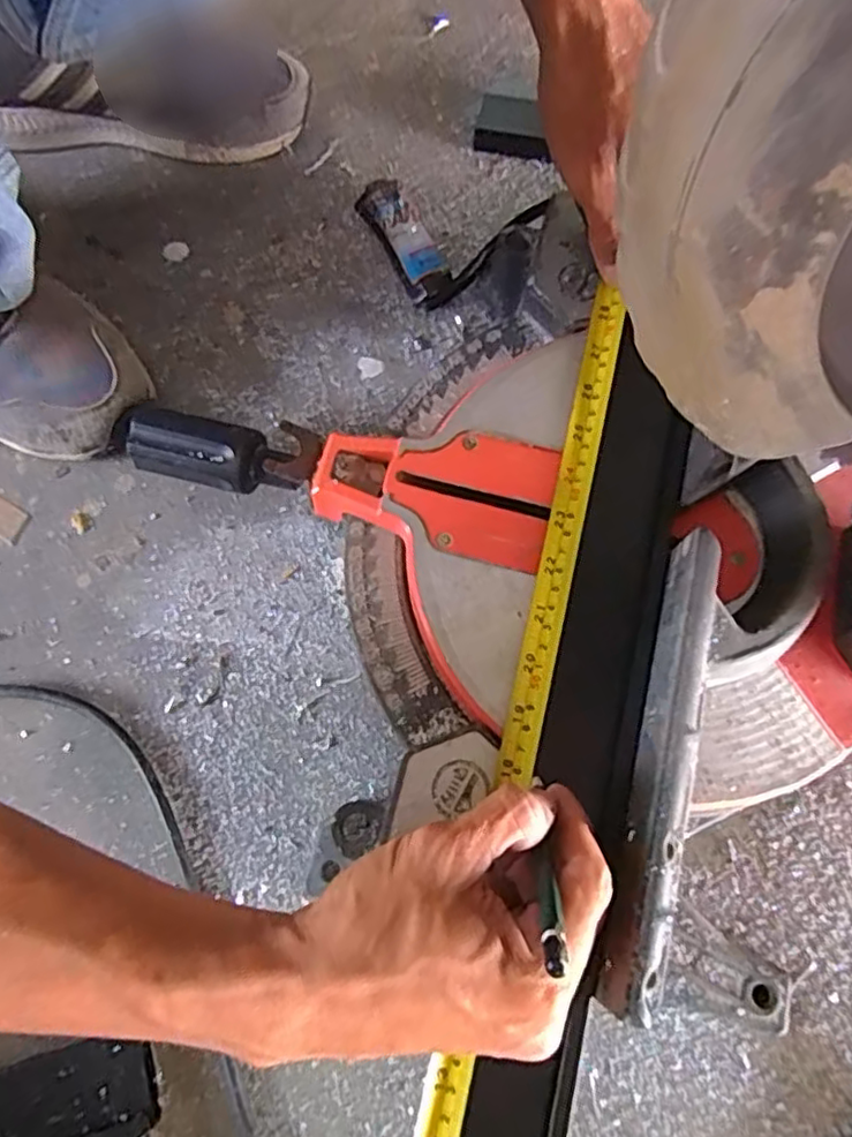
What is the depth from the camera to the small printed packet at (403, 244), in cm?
52.9
